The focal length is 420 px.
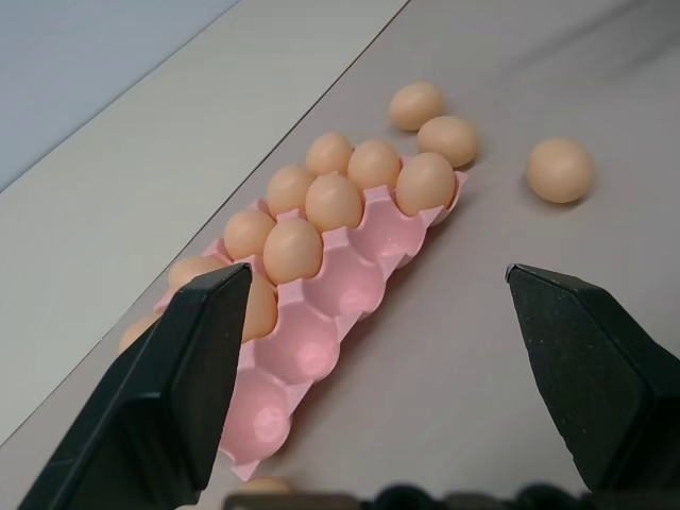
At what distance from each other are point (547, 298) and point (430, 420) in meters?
0.132

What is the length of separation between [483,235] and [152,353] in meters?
0.231

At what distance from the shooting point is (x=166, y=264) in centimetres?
33.3

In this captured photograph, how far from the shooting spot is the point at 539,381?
91 mm

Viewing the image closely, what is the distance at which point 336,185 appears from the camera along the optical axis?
0.272 meters

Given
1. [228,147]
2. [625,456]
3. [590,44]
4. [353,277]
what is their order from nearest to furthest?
1. [625,456]
2. [353,277]
3. [590,44]
4. [228,147]

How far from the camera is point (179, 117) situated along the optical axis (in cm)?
51.0

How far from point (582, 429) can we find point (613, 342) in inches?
0.75

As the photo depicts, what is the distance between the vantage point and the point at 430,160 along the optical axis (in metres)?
0.262

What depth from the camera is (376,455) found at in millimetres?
197

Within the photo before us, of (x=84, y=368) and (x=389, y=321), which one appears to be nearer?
(x=389, y=321)

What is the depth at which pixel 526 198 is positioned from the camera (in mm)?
268

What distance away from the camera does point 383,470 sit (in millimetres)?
192

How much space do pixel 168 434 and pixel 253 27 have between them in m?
0.699

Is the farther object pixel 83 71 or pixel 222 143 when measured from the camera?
pixel 83 71

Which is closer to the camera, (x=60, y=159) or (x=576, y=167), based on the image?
(x=576, y=167)

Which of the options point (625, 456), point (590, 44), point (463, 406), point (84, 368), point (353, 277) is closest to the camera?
point (625, 456)

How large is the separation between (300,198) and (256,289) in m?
0.075

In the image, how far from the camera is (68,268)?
1.223 ft

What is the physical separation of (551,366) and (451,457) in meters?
0.122

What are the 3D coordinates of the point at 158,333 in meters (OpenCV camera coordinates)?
(-0.029, 0.012, 0.068)

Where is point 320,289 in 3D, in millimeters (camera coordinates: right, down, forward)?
(-11, 18, 241)

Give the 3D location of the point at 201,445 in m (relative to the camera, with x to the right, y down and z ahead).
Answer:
(-0.023, 0.032, 0.070)
